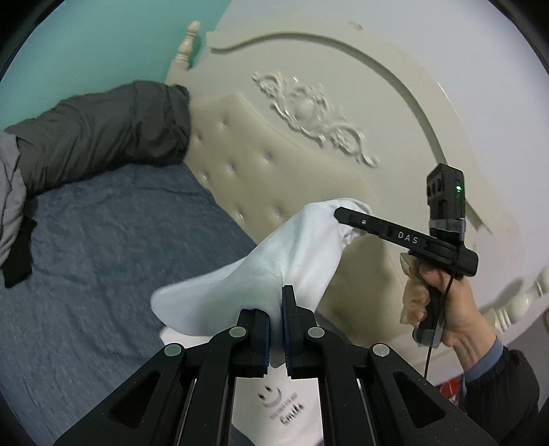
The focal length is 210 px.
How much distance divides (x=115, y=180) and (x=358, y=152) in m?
0.72

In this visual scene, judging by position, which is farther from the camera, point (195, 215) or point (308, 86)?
point (195, 215)

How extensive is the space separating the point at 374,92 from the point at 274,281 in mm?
401

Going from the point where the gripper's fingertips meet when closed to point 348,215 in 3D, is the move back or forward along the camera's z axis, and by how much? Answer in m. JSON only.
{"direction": "forward", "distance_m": 0.054}

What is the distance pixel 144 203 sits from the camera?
548 mm

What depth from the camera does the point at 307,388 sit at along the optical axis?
1.002 ft

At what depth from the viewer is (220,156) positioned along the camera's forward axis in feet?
1.94

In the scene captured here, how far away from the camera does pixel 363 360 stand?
0.209ft

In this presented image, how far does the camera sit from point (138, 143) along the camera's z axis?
524mm

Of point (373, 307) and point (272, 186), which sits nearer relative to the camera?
point (373, 307)

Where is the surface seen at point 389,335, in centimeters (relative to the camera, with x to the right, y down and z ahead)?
(27.8, 24.9, 40.6)

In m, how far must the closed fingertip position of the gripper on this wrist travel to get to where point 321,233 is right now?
0.06

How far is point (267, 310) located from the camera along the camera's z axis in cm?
10.1

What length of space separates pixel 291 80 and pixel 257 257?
453mm

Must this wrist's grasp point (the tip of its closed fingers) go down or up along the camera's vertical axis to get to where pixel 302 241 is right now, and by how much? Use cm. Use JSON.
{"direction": "up", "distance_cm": 2.8}

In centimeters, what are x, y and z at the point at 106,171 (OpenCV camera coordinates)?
(-58.1, -20.8, 53.5)

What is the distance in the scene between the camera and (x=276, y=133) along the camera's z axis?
18.22 inches

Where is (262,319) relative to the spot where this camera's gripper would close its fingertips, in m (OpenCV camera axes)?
(-0.005, 0.007, -0.038)

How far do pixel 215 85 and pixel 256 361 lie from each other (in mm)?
704

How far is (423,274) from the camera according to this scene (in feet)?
0.53

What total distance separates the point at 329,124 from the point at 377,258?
0.30 meters

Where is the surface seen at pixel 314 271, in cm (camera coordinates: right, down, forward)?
(2.9, 2.9, 14.7)

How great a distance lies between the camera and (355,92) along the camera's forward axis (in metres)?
0.33

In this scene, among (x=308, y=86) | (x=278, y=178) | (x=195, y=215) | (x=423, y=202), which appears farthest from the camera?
(x=195, y=215)

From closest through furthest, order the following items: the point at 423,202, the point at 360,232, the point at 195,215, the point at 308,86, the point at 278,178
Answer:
the point at 360,232 → the point at 423,202 → the point at 308,86 → the point at 278,178 → the point at 195,215

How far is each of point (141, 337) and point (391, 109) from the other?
0.68 m

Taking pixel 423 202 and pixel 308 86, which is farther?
pixel 308 86
